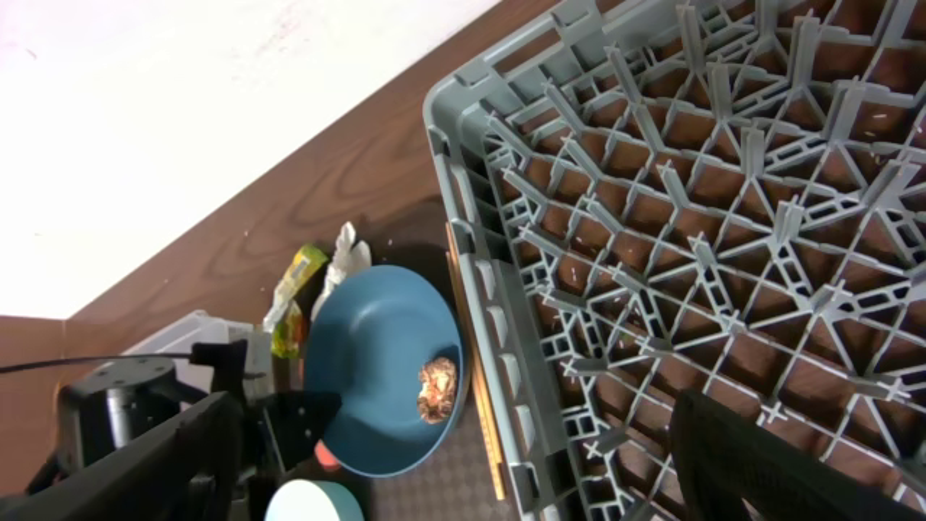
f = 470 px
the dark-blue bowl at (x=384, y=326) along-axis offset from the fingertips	37.1 centimeters
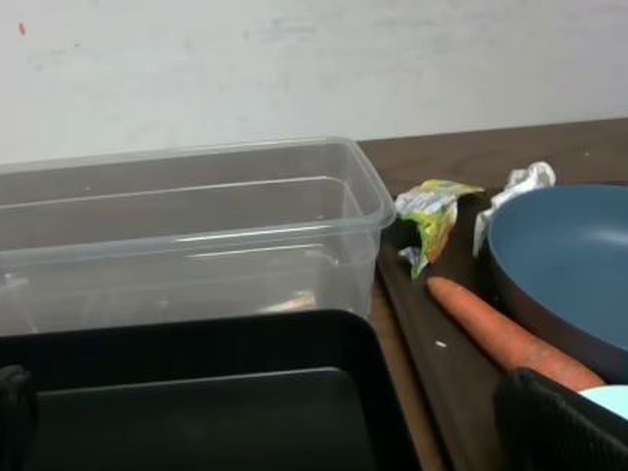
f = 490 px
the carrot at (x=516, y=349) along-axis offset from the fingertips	15.2 centimeters
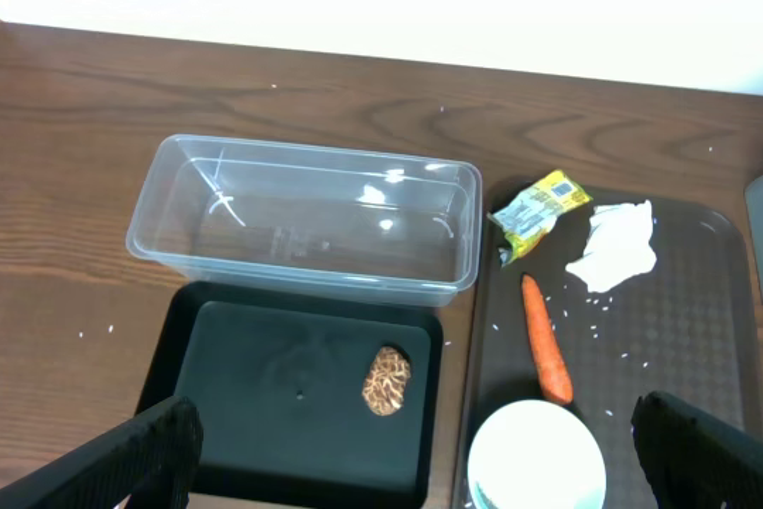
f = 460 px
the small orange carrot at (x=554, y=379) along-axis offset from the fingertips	27.7 centimeters
